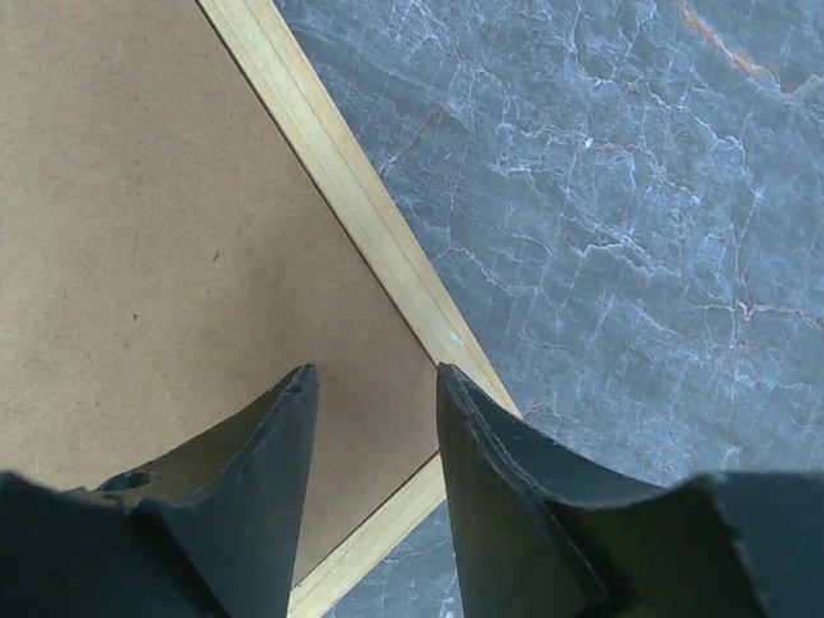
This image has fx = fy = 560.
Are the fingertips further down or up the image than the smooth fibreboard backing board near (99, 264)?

Down.

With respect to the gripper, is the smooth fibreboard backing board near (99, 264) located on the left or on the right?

left

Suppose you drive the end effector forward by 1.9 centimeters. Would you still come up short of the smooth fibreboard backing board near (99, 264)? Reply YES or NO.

NO.

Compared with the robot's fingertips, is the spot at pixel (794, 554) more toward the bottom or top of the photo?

Bottom.

